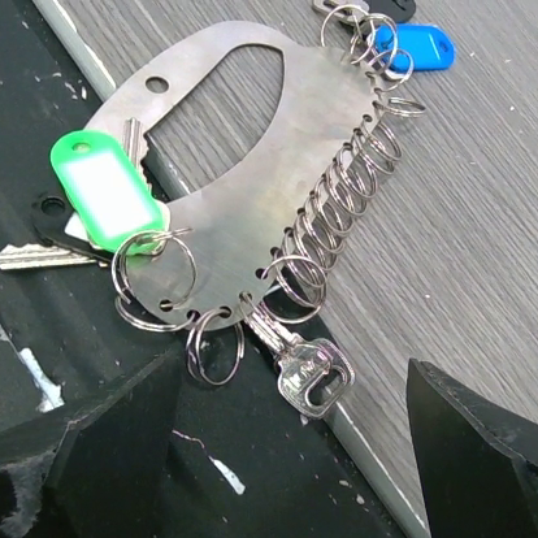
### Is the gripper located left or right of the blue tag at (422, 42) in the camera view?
left

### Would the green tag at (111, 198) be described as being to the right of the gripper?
nope

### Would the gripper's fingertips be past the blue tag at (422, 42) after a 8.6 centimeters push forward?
nope

